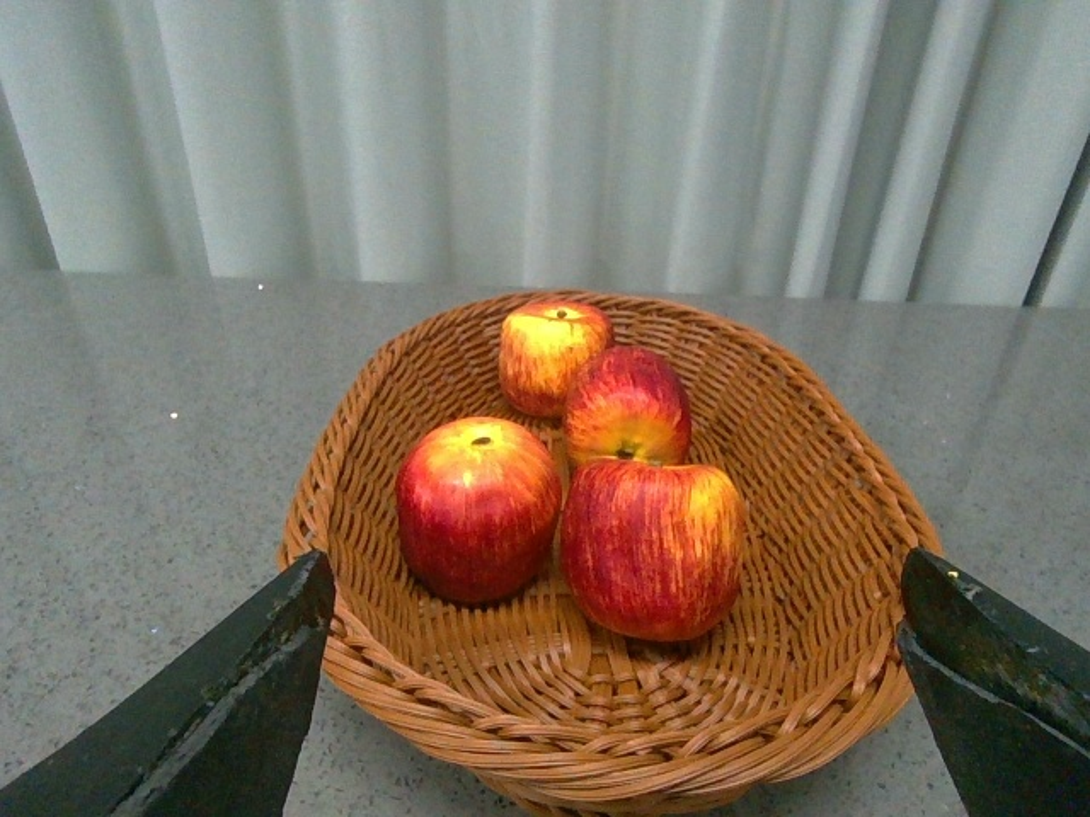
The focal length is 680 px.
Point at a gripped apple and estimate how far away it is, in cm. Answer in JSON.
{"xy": [479, 484], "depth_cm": 25.7}
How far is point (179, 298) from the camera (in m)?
0.623
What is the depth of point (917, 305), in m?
0.659
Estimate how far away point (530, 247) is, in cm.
65.5
